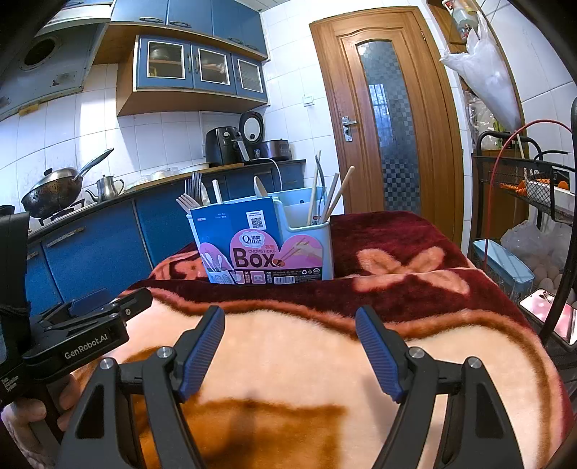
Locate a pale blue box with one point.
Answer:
(501,267)

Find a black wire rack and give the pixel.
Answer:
(523,188)

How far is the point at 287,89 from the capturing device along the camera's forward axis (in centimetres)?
136.7

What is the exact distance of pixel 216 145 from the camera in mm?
1173

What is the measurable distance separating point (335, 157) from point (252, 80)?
879 millimetres

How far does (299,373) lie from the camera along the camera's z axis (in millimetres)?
146

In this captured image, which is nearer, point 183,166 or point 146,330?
point 146,330

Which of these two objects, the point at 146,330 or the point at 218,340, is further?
the point at 146,330

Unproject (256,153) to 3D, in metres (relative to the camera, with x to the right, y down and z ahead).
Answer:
(-0.228, -0.680, 1.429)

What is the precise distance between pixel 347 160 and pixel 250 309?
1403 millimetres

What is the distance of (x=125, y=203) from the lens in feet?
1.95

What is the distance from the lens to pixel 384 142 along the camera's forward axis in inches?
47.53

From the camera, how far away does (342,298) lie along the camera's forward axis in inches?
8.92

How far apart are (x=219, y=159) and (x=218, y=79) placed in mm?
564

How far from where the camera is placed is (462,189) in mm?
1046

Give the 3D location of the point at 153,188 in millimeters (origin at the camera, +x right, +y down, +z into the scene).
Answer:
(-496, -228, 678)

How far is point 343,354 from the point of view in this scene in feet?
0.51

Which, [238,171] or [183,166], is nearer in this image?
[238,171]

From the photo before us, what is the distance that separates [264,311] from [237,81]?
1.59 metres
